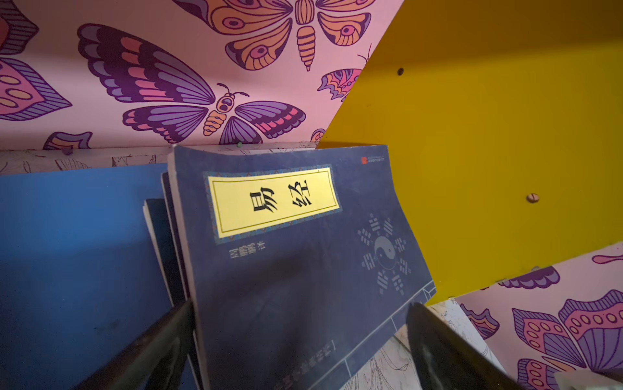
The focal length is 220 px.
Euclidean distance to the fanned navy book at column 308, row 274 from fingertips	1.4 inches
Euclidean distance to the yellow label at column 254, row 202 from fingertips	2.4 inches
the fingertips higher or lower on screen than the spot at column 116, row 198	lower
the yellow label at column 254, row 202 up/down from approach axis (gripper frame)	up: 1.0 inches
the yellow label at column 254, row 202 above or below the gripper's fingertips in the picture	above
